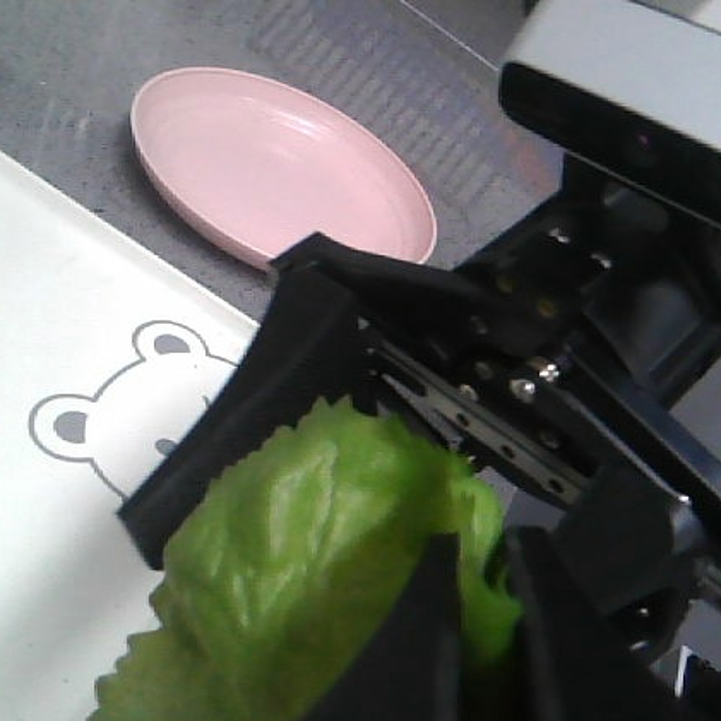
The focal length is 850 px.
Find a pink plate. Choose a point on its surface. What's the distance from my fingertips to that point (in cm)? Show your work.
Where the fingertips would meet: pixel (479, 586), depth ≈ 12.0 cm
Pink plate: pixel (264, 166), depth ≈ 55.3 cm
Ahead = object depth − fingertip depth = 55.3 − 12.0 = 43.3 cm
Right of the fingertips ≈ -13.9 cm
Down from the fingertips ≈ -16.6 cm
Straight-line distance = √(ahead² + right² + down²) = √(43.3² + (-13.9)² + (-16.6)²) = 48.4 cm
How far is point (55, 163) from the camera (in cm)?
46.5
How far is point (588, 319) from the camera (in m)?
0.192
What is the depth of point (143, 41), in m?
0.593
